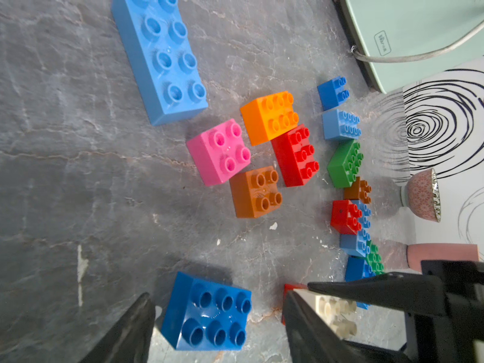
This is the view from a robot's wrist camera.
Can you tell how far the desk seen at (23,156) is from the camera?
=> 8.5 cm
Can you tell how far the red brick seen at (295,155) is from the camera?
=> 18.4 cm
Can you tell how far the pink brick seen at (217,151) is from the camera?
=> 12.6 cm
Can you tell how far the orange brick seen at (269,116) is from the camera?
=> 16.3 cm
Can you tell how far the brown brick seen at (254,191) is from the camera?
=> 14.4 cm
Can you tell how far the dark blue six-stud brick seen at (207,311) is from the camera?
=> 11.0 cm
